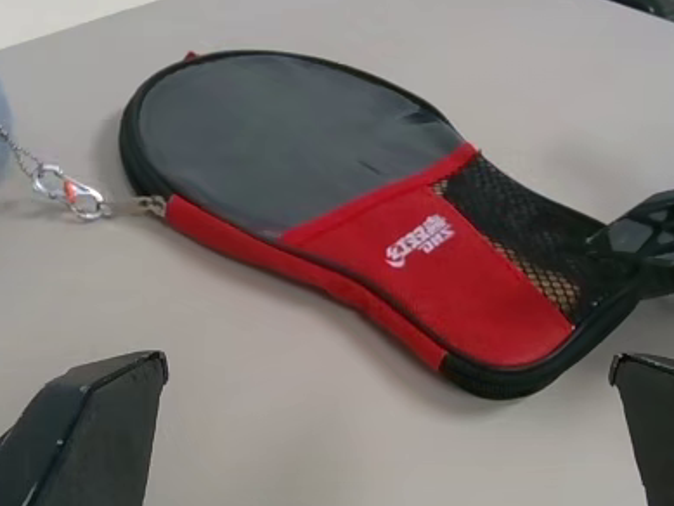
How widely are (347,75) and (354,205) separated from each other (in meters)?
0.143

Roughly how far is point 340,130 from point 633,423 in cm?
31.1

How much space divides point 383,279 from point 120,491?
0.220 m

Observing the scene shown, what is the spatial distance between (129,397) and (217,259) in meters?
0.226

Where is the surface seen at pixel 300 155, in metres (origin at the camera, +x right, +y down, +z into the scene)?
(-0.019, -0.051, 0.363)

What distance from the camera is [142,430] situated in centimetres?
9.0

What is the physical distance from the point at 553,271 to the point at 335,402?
12.6 cm

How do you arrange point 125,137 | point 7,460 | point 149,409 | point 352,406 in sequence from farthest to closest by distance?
point 125,137 > point 352,406 > point 149,409 > point 7,460

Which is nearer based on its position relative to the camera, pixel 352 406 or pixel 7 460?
pixel 7 460

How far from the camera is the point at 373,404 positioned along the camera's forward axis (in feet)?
0.823

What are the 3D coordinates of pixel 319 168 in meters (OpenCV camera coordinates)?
(-0.009, -0.042, 0.355)

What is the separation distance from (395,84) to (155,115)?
0.174 meters

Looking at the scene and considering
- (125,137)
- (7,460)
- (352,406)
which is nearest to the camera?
(7,460)

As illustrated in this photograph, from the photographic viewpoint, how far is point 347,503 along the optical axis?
0.215 meters

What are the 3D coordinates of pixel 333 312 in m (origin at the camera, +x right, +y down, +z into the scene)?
(-0.002, 0.026, 0.289)

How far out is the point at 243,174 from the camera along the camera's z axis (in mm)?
341

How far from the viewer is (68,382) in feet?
0.258

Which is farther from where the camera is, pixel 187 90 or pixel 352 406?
pixel 187 90

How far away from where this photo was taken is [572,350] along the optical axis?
0.899ft

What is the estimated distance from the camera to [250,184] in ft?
1.101

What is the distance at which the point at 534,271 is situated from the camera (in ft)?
1.018

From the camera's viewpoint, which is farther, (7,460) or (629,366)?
(629,366)

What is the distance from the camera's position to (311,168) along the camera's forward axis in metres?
0.354
